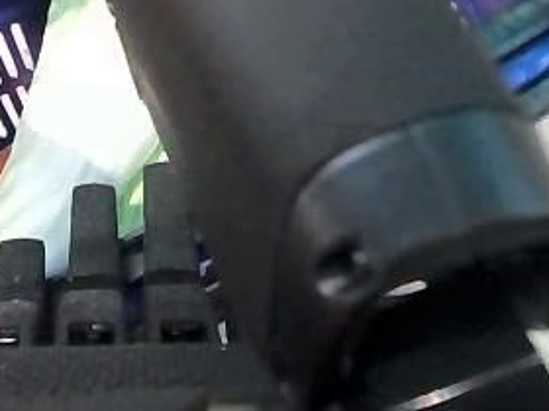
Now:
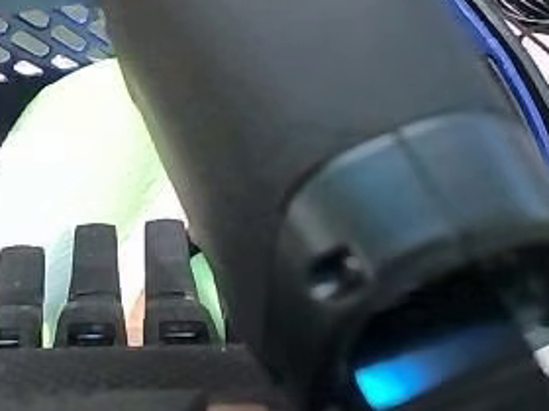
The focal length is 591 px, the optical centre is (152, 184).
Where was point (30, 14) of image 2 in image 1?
out of view
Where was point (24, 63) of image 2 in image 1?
out of view
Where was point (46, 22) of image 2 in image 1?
out of view
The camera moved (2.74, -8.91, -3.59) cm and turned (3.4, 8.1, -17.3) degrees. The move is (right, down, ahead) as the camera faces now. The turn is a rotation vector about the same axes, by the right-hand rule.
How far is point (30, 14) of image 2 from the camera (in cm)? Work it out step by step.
Same point in image 1: out of view, so can't triangulate
Depth by eye ≈ 38.2 cm
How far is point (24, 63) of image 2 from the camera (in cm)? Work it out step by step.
Same point in image 1: out of view, so can't triangulate
Depth by eye ≈ 41.6 cm
